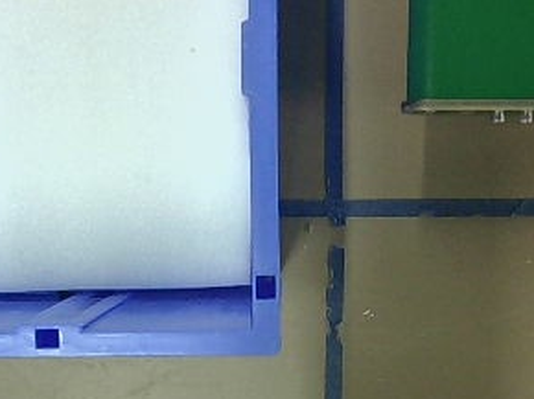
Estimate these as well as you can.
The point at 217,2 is 0.03 meters above the table.
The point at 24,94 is 0.03 meters above the table.
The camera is 0.50 meters above the table.
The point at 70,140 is 0.03 meters above the table.
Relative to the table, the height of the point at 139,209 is 0.03 meters.
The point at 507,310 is 0.00 meters above the table.
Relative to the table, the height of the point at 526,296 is 0.00 meters.
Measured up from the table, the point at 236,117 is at 0.03 meters.
